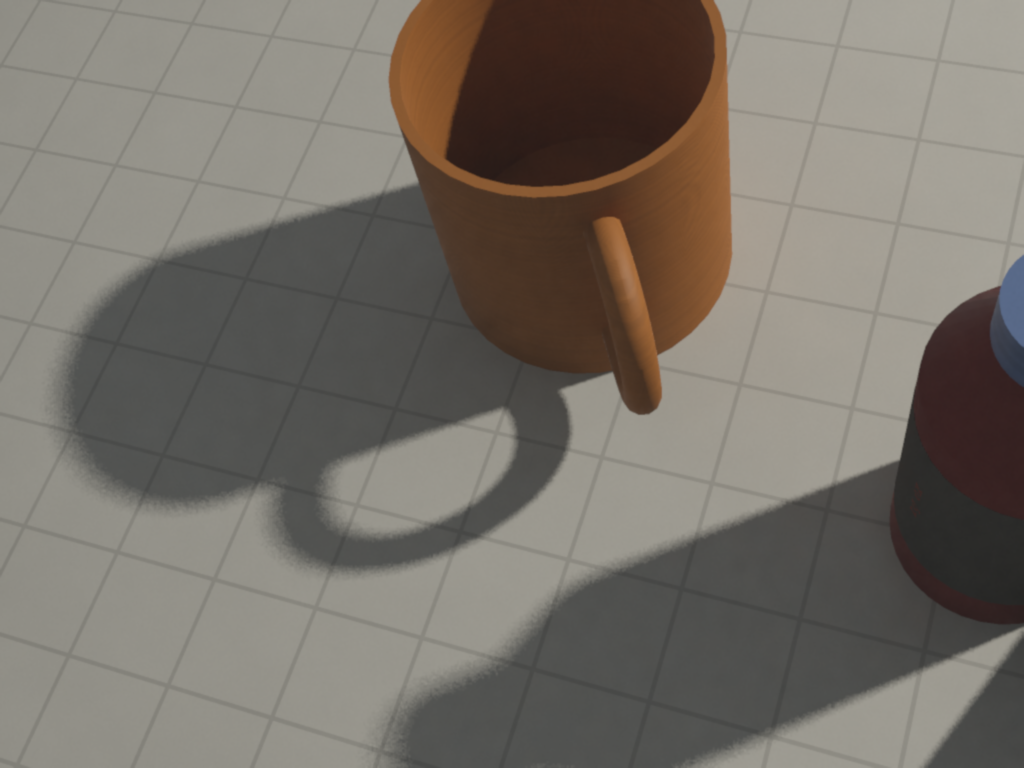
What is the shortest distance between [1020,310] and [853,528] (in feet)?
0.382

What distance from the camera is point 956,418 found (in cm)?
30.1

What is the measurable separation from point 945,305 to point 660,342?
83 millimetres

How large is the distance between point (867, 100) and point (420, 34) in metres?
0.154

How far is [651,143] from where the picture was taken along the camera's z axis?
0.445m

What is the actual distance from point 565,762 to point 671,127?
190 millimetres

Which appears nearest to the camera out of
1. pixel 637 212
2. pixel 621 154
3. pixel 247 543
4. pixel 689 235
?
pixel 637 212

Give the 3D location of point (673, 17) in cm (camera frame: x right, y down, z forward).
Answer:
(4.4, -9.9, 38.4)

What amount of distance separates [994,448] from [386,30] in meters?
0.280

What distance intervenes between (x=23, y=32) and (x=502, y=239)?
0.254m

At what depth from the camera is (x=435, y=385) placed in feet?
1.385

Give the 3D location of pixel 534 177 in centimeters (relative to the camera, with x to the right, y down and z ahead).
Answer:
(0.7, -6.5, 44.8)

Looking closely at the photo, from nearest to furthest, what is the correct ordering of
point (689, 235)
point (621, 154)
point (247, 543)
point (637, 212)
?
1. point (637, 212)
2. point (689, 235)
3. point (247, 543)
4. point (621, 154)

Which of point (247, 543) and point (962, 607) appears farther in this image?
point (247, 543)

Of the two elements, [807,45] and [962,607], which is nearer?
[962,607]

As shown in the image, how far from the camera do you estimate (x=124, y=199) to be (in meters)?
0.474

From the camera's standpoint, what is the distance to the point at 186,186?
1.552 feet

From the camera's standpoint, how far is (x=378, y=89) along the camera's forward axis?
18.91 inches

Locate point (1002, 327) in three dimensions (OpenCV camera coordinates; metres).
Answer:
(0.097, -0.011, 0.280)

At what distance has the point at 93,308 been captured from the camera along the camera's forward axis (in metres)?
0.455

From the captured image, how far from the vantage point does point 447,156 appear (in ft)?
1.366

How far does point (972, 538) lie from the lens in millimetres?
325

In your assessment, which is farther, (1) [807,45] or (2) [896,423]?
(1) [807,45]
